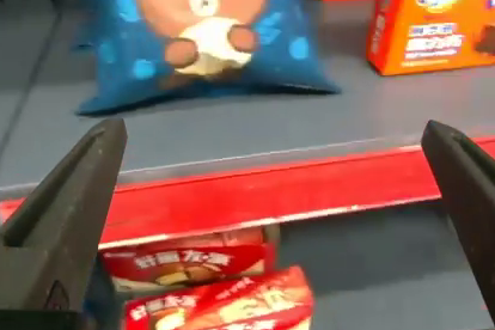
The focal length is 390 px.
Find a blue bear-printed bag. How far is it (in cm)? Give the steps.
Position in the image: (197, 11)
Edges: (91, 20), (307, 20)
Size in the image = 307 - 91 = 216 px
Actual size ~ 15.4 cm
Depth = focal length * actual size / size in the image = 390 * 15.4 / 216 = 27.8 cm
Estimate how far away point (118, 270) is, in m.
0.60
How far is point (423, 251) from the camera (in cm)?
67.6
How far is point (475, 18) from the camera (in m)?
0.31
